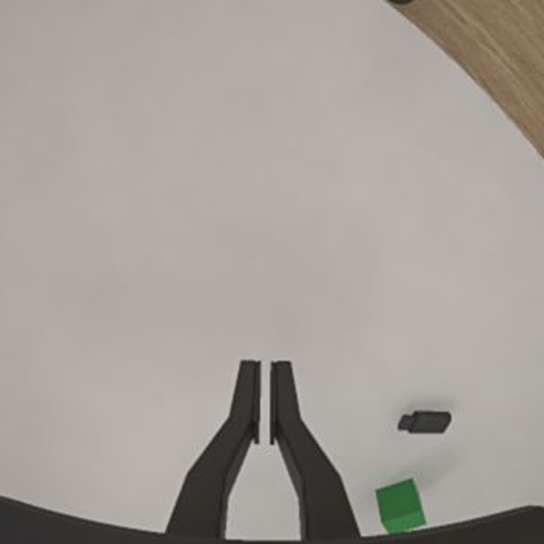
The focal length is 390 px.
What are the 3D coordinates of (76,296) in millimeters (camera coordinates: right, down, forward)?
(-120, 16, 216)

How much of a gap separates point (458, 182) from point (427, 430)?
0.17 m

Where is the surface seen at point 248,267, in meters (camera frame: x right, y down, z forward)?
(-0.012, -0.002, 0.203)

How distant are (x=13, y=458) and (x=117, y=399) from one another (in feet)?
0.67

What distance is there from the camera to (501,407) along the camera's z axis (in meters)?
0.25

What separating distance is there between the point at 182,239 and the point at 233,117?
6.8cm

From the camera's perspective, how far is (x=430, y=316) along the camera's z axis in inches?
8.44

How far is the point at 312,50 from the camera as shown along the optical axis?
0.15m

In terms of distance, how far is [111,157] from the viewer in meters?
0.18

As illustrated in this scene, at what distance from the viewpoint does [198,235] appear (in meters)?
0.20

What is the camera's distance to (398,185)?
0.18m

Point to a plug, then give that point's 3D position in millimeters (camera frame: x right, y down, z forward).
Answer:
[426, 423], at (108, 107, 242)

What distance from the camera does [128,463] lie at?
0.29 metres

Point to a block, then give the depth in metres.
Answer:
(399, 507), 0.271 metres

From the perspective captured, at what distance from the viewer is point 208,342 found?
0.743 ft
